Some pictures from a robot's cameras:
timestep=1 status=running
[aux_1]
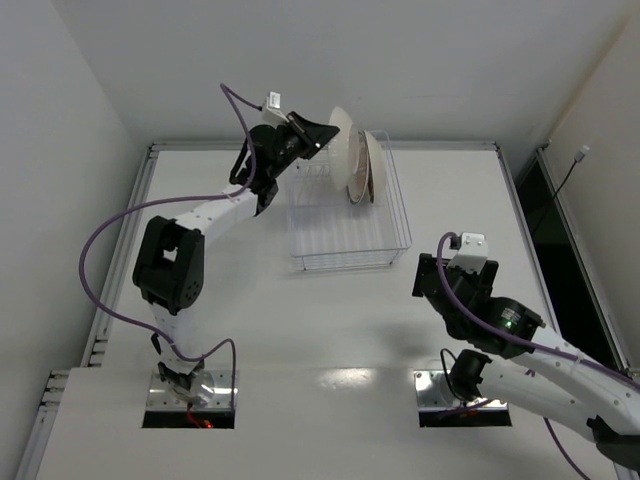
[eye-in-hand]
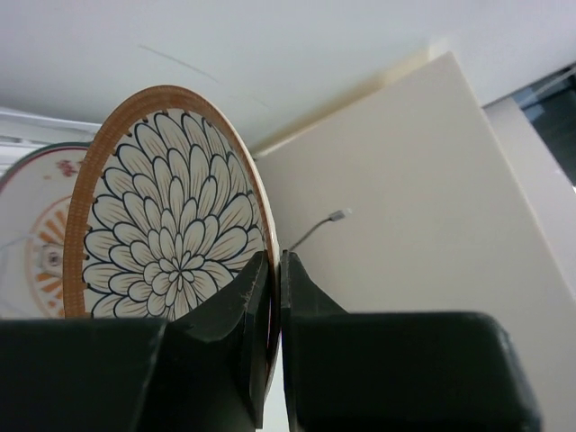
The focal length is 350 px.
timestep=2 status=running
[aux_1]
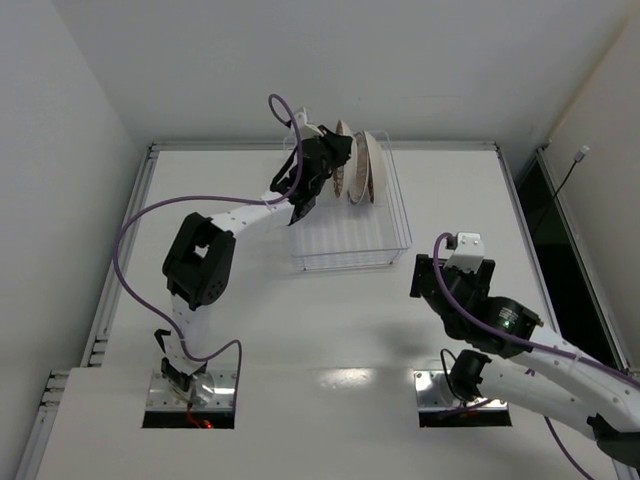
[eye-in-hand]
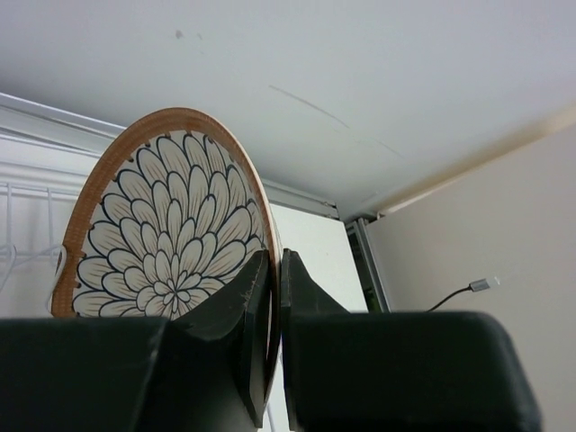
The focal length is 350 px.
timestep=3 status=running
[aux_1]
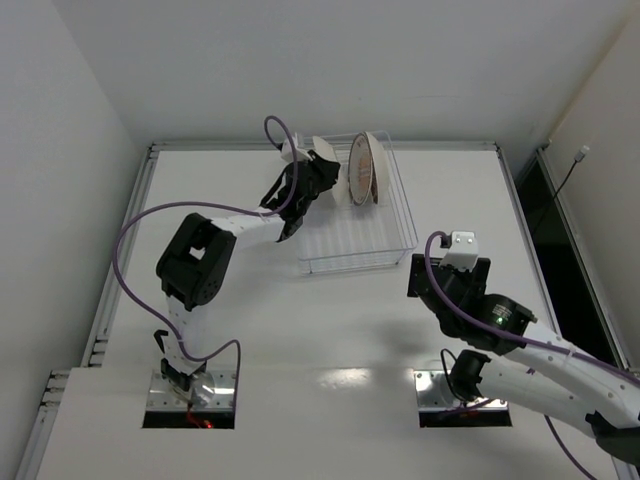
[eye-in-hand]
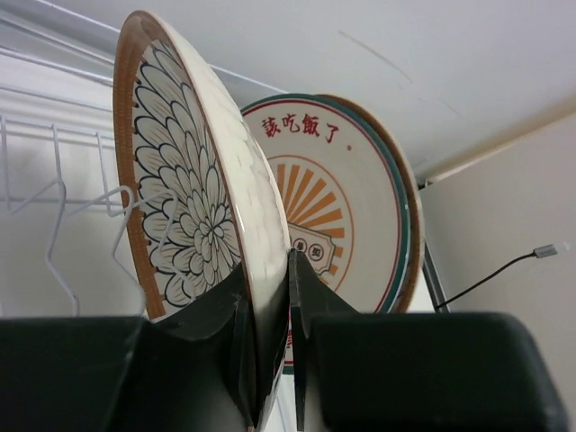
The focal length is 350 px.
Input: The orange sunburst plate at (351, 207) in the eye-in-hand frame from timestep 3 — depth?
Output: Estimated at 9 in.
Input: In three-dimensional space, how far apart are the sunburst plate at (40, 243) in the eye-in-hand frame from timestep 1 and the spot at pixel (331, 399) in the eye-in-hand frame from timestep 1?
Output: 14 in
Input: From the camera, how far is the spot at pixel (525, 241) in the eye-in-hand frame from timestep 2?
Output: The depth is 28 in.
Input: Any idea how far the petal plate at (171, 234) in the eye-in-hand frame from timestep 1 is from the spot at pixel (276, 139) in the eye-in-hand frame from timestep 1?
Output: I get 31 in.
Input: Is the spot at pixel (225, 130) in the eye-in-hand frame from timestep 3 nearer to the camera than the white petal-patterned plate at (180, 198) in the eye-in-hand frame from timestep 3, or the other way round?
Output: The spot at pixel (225, 130) in the eye-in-hand frame from timestep 3 is nearer.
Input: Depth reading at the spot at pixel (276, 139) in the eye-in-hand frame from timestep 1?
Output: The spot at pixel (276, 139) in the eye-in-hand frame from timestep 1 sits about 38 in away.
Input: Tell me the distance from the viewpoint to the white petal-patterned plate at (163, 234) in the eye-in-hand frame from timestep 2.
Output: Its depth is about 8 in.
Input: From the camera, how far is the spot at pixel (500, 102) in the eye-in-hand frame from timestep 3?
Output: Somewhere near 26 in.
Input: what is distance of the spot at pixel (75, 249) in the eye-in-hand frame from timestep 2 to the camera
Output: Approximately 9 in.
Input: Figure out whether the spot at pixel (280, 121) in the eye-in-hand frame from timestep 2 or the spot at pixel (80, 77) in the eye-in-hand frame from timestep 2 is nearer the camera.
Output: The spot at pixel (80, 77) in the eye-in-hand frame from timestep 2 sits closer.
